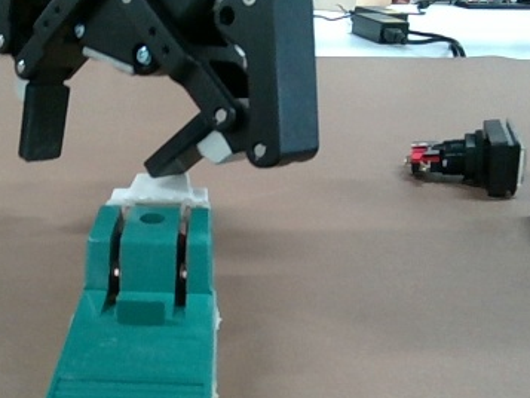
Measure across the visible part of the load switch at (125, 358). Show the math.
True size ≈ 4.3 cm
Edges: (60, 356), (216, 362)
Size in the image = √((216 − 60)² + (362 − 356)²) = 156 px
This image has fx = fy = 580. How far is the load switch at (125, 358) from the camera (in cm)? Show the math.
Distance = focal length × true size ÷ size in the image = 580 × 4.3 ÷ 156 = 16.0 cm
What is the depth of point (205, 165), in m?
0.376
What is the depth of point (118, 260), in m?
0.191
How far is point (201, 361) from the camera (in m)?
0.157
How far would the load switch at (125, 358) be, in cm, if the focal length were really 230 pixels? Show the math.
Distance = focal length × true size ÷ size in the image = 230 × 4.3 ÷ 156 = 6.3 cm
